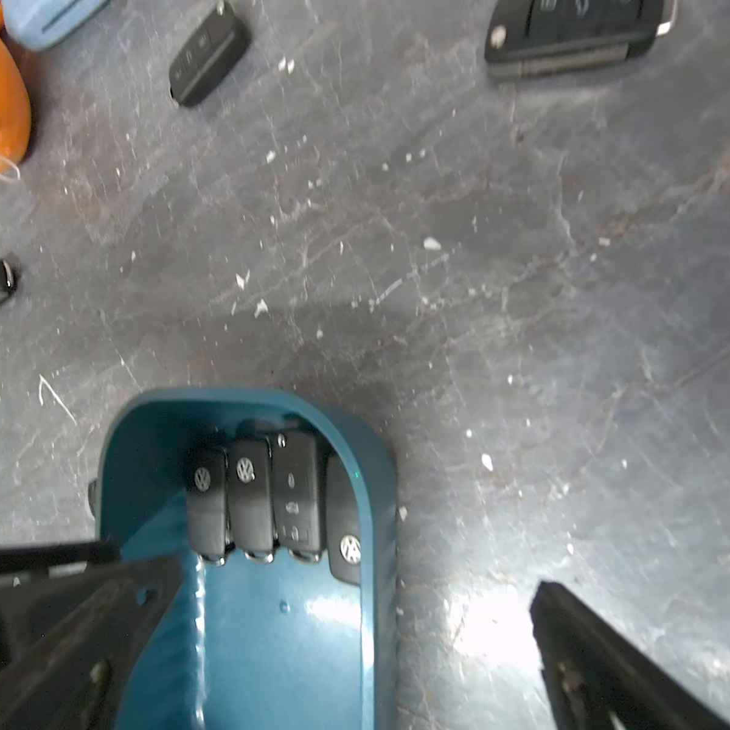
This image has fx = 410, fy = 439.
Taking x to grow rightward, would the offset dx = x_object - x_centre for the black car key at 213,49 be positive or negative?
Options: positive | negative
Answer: negative
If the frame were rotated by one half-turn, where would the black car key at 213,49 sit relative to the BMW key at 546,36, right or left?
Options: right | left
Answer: right
